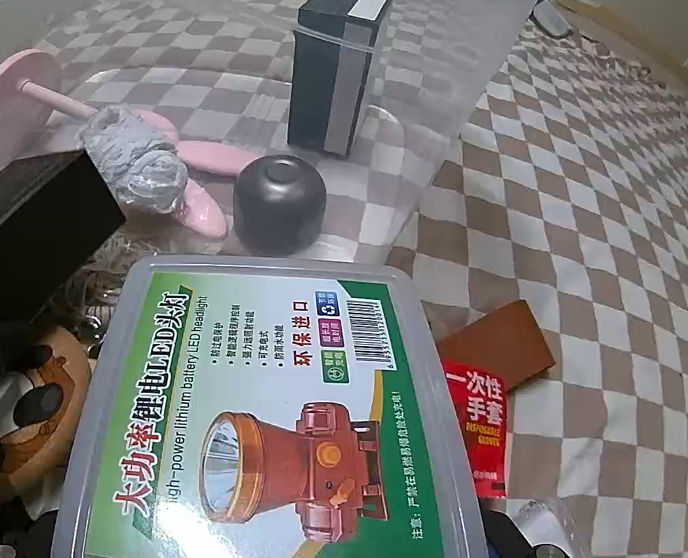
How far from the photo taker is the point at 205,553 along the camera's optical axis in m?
0.061

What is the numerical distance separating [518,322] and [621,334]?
0.123 metres

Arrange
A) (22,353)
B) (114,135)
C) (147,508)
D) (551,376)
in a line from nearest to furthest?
(147,508)
(22,353)
(114,135)
(551,376)

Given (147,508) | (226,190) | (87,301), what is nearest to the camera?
(147,508)

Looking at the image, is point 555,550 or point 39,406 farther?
point 39,406

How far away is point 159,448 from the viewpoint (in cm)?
7.6

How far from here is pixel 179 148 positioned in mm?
263

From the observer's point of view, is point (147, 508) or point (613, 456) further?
point (613, 456)

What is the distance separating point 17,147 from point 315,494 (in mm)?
346

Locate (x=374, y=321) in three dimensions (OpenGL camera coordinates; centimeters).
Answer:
(0.9, -1.2, -11.6)

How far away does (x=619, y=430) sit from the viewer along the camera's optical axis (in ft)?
0.747

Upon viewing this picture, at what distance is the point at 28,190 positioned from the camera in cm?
13.4

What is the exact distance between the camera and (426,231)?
28.5 cm

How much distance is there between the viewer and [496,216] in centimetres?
31.2

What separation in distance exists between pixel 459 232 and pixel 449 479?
0.231m

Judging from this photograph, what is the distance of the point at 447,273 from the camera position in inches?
10.48

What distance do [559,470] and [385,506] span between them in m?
0.185

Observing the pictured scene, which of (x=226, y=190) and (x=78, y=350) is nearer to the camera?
(x=78, y=350)

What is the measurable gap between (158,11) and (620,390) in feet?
2.075

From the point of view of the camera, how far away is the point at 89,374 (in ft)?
0.469

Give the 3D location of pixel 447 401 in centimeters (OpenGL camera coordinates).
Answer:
(2.6, -3.0, -9.9)

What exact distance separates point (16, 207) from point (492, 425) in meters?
0.235

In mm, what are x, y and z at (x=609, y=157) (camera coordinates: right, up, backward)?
(331, 164, -429)
